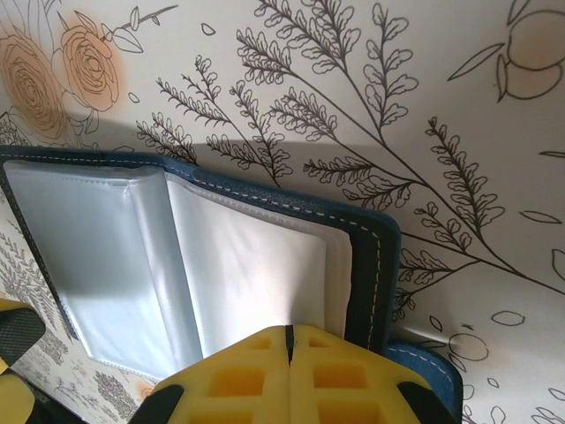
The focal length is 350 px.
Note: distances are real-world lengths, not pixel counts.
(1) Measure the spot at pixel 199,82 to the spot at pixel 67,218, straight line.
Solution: 6.9 cm.
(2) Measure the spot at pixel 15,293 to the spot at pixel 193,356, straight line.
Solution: 22.2 cm.
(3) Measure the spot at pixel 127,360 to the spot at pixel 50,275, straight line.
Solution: 5.0 cm.
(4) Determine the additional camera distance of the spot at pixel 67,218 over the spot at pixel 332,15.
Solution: 4.9 cm.
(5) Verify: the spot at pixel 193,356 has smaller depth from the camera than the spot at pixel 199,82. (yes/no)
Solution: No.
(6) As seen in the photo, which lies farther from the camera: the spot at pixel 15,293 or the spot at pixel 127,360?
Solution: The spot at pixel 15,293.
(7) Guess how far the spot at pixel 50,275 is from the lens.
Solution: 14.0 cm.
